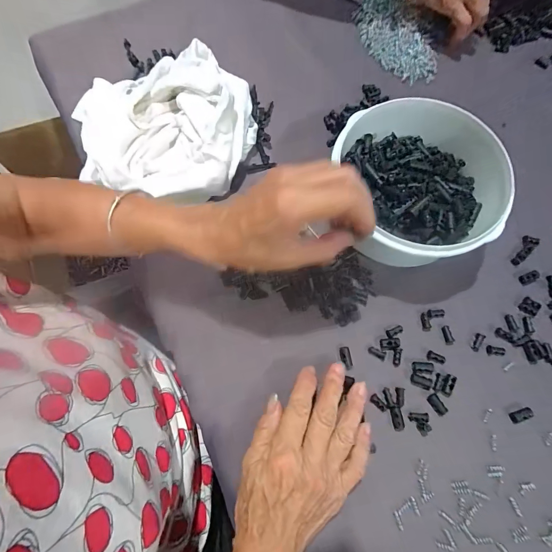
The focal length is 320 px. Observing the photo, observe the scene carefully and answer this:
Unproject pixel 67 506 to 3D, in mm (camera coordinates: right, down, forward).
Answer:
(-119, 131, 184)

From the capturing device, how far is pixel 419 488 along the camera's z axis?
11.15 inches

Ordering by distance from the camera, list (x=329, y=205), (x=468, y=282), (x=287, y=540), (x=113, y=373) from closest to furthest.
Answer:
(x=329, y=205) < (x=287, y=540) < (x=113, y=373) < (x=468, y=282)

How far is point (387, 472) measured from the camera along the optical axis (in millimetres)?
287

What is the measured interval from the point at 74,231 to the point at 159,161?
129 millimetres

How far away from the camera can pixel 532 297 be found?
33.3cm

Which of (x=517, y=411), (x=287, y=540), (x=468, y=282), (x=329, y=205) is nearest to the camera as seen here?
(x=329, y=205)

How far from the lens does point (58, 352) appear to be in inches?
9.16

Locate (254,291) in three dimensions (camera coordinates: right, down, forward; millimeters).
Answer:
(-22, 16, 337)

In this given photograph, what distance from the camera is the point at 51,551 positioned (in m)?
0.166

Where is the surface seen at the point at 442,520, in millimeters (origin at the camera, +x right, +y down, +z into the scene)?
(143, 209, 276)

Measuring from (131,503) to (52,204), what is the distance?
236 mm

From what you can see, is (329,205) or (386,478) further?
(386,478)

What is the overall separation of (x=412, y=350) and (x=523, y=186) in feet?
0.774

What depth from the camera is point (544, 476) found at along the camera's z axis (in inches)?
11.21

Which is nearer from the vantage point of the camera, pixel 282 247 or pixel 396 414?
pixel 282 247

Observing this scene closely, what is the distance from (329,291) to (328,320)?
3.0 cm

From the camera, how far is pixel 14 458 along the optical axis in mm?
172

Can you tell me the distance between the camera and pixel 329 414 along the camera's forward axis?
27.3 cm

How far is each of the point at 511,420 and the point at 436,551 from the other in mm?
131

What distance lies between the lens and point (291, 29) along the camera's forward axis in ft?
1.564

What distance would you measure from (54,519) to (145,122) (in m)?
0.350

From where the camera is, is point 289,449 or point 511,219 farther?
point 511,219
